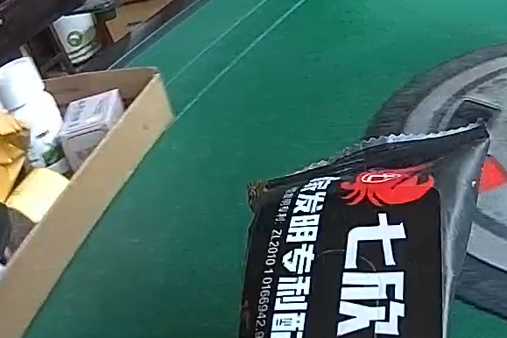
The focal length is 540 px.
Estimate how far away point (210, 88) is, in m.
0.38
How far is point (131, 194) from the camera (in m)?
0.30
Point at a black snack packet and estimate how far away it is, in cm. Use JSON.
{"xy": [357, 242], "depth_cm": 12.0}
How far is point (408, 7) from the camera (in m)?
0.41
